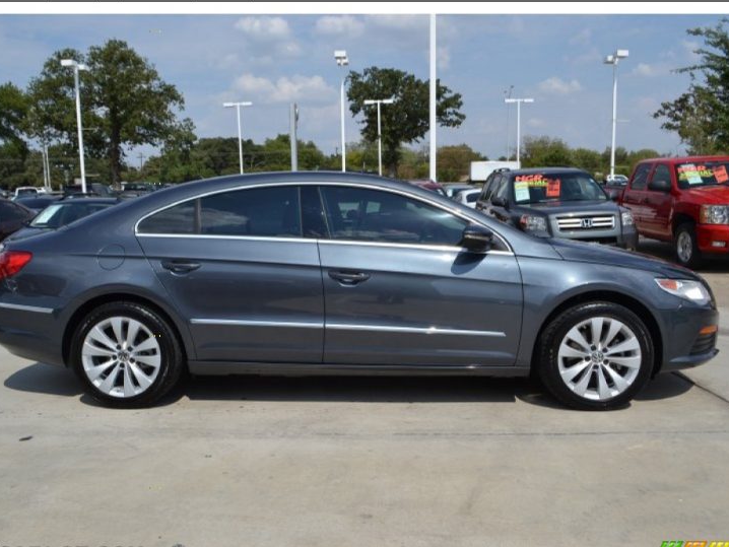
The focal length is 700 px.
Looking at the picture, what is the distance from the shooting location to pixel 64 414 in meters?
4.82

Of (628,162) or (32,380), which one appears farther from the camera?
(628,162)

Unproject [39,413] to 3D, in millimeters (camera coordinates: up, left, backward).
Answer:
(-983, 2283, -4845)

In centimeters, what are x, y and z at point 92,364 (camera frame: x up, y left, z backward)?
(-64, 190, -484)

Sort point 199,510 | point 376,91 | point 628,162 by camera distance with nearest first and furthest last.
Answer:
point 199,510 → point 376,91 → point 628,162

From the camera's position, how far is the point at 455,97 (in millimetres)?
51673

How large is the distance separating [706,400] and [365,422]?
2492 mm

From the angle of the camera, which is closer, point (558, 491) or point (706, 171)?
point (558, 491)

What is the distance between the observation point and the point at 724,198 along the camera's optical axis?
10931 mm

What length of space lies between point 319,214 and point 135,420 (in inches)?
73.9

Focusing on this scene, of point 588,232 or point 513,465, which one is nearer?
point 513,465

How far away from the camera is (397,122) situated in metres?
50.9

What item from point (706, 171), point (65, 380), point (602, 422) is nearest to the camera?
point (602, 422)

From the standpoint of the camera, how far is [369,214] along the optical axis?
4.82 m

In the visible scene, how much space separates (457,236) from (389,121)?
47.4 metres

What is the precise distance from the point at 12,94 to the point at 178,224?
39660mm

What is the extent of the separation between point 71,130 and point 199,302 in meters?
37.7

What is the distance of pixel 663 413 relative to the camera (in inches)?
188

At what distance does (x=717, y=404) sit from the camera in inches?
195

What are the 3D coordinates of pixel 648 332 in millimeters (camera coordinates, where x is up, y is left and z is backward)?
(-401, -1930, -4779)

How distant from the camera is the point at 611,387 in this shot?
4785 mm

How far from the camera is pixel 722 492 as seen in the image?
11.7 feet

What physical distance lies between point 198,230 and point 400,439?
2.00 m
